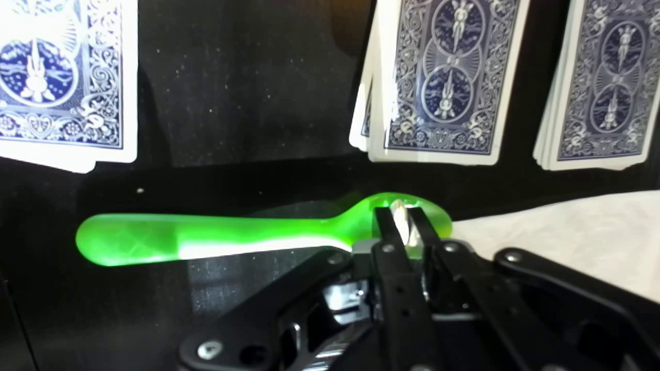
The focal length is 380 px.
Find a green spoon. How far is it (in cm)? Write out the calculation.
Pixel: (258, 231)
Edges: (76, 233), (452, 224)
Size in the image = √((452 − 76)² + (233 − 224)²) = 376 px
True size ≈ 16.0 cm
Distance from the camera = focal length × true size / size in the image = 380 × 16.0 / 376 = 16.2 cm
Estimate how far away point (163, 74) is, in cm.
14.5
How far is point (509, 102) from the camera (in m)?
0.180
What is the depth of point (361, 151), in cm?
17.1
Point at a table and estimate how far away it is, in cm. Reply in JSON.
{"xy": [232, 103], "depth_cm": 15.3}
